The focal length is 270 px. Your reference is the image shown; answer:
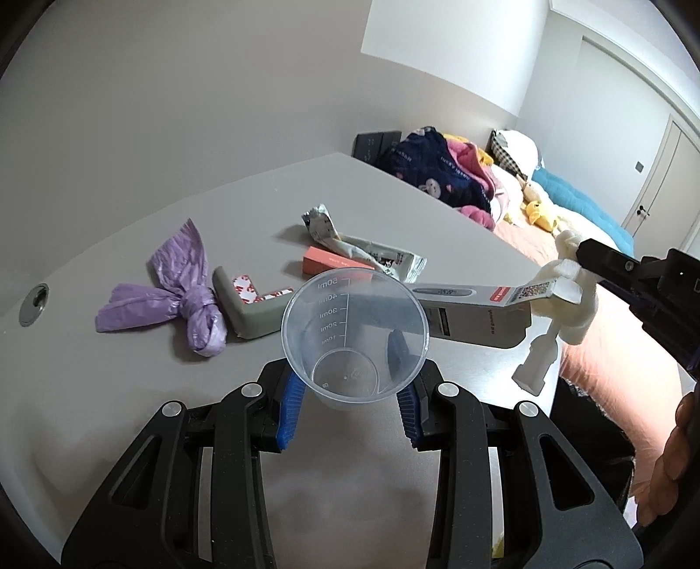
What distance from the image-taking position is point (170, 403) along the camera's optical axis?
64mm

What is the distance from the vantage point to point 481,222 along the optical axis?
473 millimetres

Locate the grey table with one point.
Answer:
(131,416)

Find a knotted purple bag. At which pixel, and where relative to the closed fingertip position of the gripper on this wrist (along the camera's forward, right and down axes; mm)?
(175, 289), offset (65, -151, -26)

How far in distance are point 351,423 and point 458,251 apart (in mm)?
258

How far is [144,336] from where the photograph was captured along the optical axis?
0.17 m

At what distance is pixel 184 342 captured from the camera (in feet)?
0.60

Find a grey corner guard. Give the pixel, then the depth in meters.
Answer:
[254, 311], 0.180 meters

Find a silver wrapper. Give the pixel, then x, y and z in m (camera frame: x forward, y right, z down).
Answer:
(363,250), at (0.286, 0.012, -0.031)

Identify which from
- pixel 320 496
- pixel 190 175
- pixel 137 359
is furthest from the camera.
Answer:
pixel 190 175

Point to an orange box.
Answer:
[333,263]

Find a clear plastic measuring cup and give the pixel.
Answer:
(355, 339)

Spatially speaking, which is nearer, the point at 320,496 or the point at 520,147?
the point at 320,496

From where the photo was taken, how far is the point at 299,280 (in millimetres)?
253

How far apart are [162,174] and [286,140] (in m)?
0.21

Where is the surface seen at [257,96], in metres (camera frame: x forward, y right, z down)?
(0.299, -0.134, -0.256)

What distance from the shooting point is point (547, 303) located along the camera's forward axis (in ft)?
0.37

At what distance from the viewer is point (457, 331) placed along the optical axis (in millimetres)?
127

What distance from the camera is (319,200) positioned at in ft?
1.19

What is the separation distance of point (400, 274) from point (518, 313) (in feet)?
0.53

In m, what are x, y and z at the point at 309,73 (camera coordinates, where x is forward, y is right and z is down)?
(0.332, -0.067, -0.324)

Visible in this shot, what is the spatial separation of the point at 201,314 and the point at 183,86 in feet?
0.88

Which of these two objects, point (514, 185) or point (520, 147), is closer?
point (514, 185)
